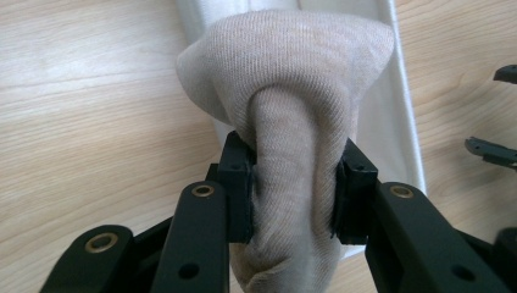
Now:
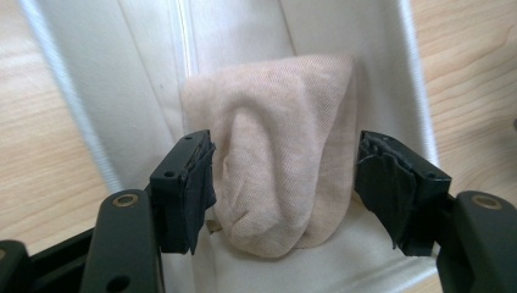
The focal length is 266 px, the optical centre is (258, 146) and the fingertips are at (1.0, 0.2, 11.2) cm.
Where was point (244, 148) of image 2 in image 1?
[283, 154]
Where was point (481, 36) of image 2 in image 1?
[441, 79]
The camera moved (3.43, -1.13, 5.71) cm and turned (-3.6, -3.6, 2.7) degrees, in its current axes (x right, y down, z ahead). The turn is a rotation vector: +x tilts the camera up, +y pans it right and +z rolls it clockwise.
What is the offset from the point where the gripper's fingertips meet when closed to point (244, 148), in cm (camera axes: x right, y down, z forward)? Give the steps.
Match in image 1: (283, 154)
Lens distortion: small
With the camera's turn undone = (283, 154) rotated by (3.6, 3.6, -2.7) degrees = (300, 136)
Shift in x = 300 − 244 = 56 px
Pixels from centre = 300 − 258 = 42 px
Depth = (focal length × move right − pixels from centre × move ahead) / shift = (266 × 3.43 − 42 × 5.71) / 56 = (912.38 − 239.82) / 56 = 672.56 / 56 = 12.0 cm
Right of the camera = (x − centre x) × depth / focal length = (244 − 258) × 12.0 / 266 = -0.6 cm
Down from the camera = (y − centre y) × depth / focal length = (148 − 146) × 12.0 / 266 = 0.1 cm
Offset = (right, down, depth) − fingertips = (-0.6, 0.1, 12.0) − (1.0, 0.2, 11.2) = (-1.6, -0.1, 0.8) cm
Would closing now pinch that exact spot? maybe
